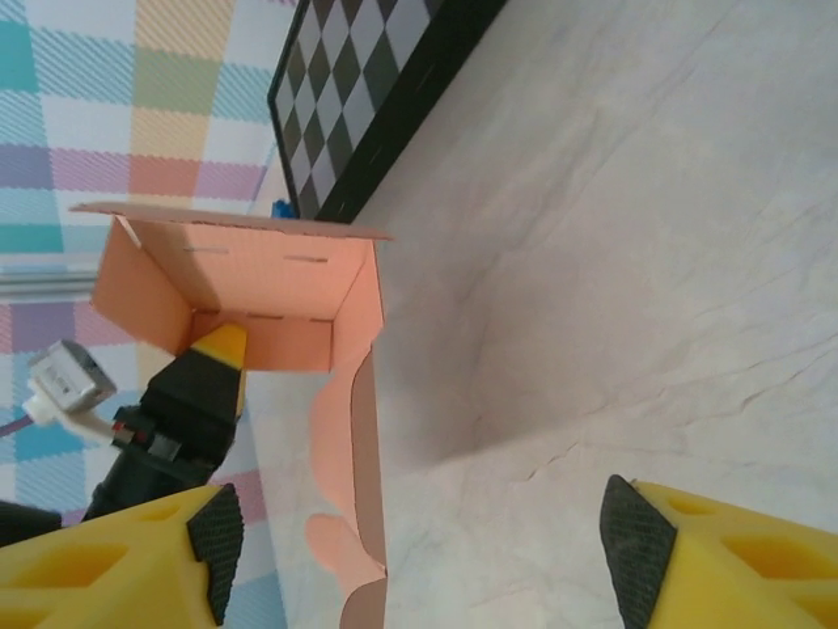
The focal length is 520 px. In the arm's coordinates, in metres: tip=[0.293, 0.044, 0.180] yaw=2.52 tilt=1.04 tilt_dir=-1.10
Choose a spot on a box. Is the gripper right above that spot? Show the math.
Box: pixel (261, 278)
Spot straight below the gripper: (813, 394)
Error right in the image ≈ -0.211 m
Error up in the image ≈ 0.048 m
Image right, in the arm's axes = (cos(yaw), sin(yaw)) = (cos(2.52), sin(2.52)) = (-0.813, 0.582)
Image up, in the arm's axes = (-sin(yaw), cos(yaw)) = (-0.582, -0.813)
Move = error right × image right + error up × image up = -0.211 × (-0.813, 0.582) + 0.048 × (-0.582, -0.813) = (0.144, -0.162) m
Goal = tip + move = (0.293, 0.044) + (0.144, -0.162) = (0.437, -0.118) m
Length of the move = √(0.144² + (-0.162)²) = 0.217 m
Lined up (within 0.02 m)? 0.217 ≥ 0.02, so no
